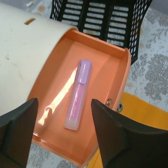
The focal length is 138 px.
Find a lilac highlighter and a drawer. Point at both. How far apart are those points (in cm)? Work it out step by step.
Lilac highlighter: at (77, 95), depth ≈ 21.9 cm
Drawer: at (61, 115), depth ≈ 22.3 cm
Difference in the image plane ≈ 4.2 cm
Depth difference = 22.3 - 21.9 = 0.4 cm
Distance = √(difference in the image plane² + depth difference²) = √(4.2² + 0.4²) = 4.2 cm
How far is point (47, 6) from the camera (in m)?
0.502
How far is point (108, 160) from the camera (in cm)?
9.0
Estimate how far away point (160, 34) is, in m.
0.454
